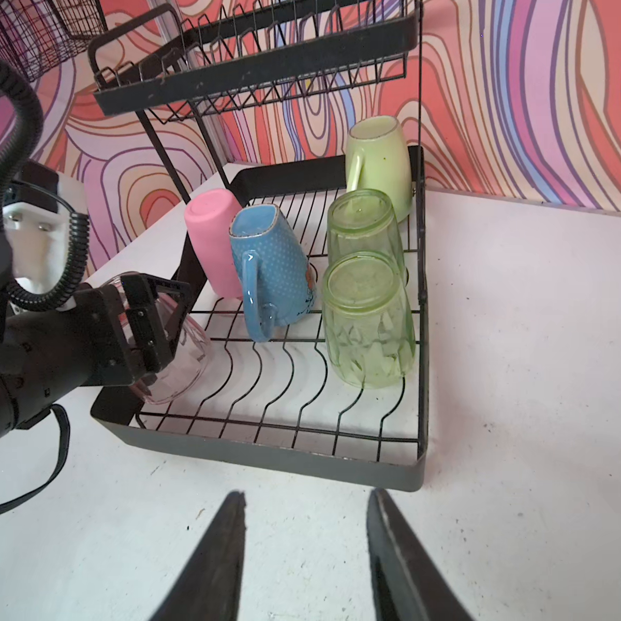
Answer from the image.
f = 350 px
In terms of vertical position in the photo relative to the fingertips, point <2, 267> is further up.
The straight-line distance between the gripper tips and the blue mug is 10 inches.
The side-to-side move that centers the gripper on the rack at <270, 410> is 1 inch left.
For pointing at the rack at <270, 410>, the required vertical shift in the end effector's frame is down.
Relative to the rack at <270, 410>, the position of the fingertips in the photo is lower.
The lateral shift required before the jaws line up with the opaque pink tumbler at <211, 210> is 4 inches left.
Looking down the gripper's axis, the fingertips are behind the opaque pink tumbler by 12 inches.
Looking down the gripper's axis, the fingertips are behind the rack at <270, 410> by 8 inches.
